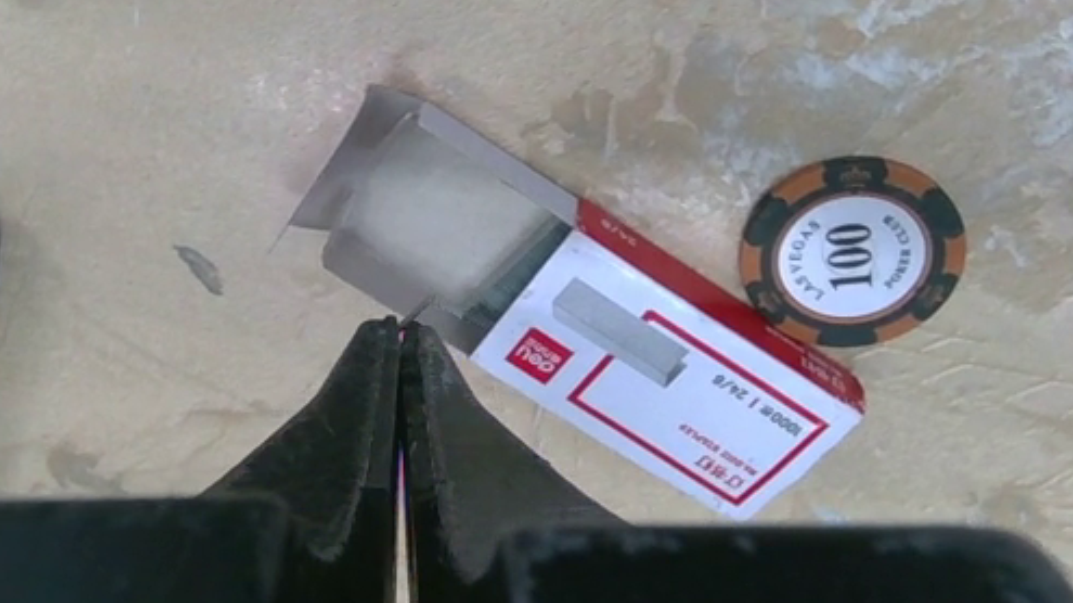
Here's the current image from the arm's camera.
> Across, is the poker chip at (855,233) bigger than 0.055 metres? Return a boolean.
false
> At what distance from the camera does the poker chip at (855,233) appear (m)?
roughly 0.174 metres
